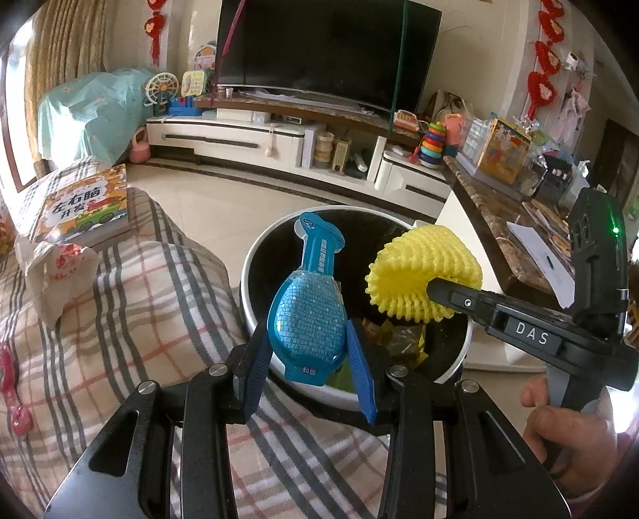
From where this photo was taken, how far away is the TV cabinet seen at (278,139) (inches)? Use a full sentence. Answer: From the lens, the TV cabinet seen at (278,139) is about 45.9 inches away.
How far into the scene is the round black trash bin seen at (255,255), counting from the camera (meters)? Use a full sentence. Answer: From where the picture was taken, the round black trash bin seen at (255,255) is about 0.200 meters away.
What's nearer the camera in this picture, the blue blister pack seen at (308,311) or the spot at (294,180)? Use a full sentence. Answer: The blue blister pack seen at (308,311) and the spot at (294,180) differ in depth, and the closer of them is the blue blister pack seen at (308,311).
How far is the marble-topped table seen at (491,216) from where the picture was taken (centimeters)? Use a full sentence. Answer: The marble-topped table seen at (491,216) sits 48.5 centimeters from the camera.
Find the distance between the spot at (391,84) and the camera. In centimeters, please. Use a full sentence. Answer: Along the camera's viewing axis, the spot at (391,84) is 94.7 centimeters out.
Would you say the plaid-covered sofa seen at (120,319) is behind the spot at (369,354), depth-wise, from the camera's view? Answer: yep
